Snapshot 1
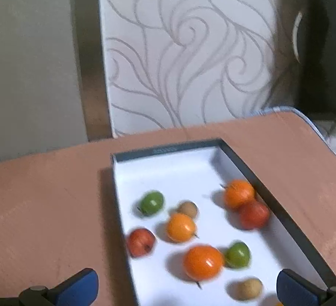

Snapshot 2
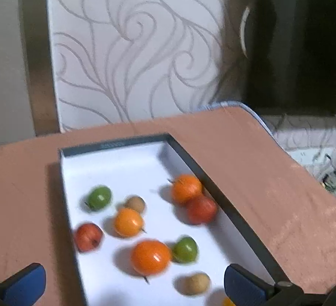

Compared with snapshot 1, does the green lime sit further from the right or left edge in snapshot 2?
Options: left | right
right
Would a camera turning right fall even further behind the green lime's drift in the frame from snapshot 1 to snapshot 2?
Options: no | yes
yes
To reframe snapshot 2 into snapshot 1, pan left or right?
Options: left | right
left
